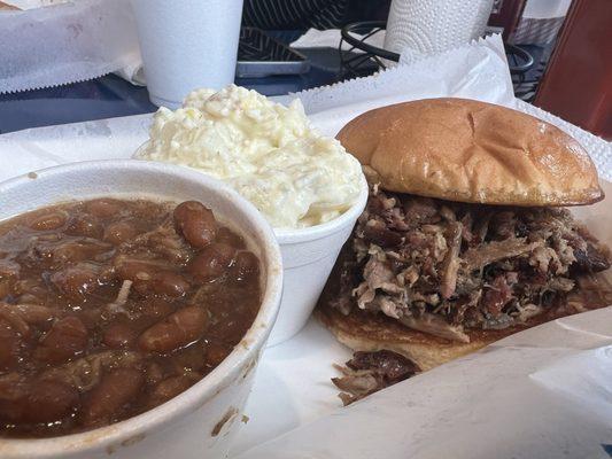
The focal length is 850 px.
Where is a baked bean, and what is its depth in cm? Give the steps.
Location: (175, 331)
Edge pixels: (139, 347), (206, 316)
Size in pixels = sqrt((206 - 139)^2 + (347 - 316)^2) = 74 px
True size ≈ 1.9 cm
Depth = focal length * true size / size in pixels = 850 * 1.9 / 74 = 21.8 cm
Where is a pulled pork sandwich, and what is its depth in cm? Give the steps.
Location: (462, 230)
Edge pixels: (331, 328), (579, 145)
Size in pixels = sqrt((579 - 331)^2 + (328 - 145)^2) = 308 px
True size ≈ 12.2 cm
Depth = focal length * true size / size in pixels = 850 * 12.2 / 308 = 33.7 cm
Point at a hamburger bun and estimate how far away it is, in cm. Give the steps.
Location: (472, 155)
Edge pixels: (341, 132), (596, 176)
Size in pixels = sqrt((596 - 341)^2 + (176 - 132)^2) = 259 px
True size ≈ 10.4 cm
Depth = focal length * true size / size in pixels = 850 * 10.4 / 259 = 34.1 cm
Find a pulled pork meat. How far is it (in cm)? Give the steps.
Location: (372, 373)
Edge pixels: (335, 386), (411, 360)
Size in pixels = sqrt((411 - 335)^2 + (386 - 360)^2) = 80 px
True size ≈ 3.0 cm
Depth = focal length * true size / size in pixels = 850 * 3.0 / 80 = 31.9 cm
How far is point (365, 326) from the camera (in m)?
0.331
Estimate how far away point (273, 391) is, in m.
0.308
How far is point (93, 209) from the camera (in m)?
0.249
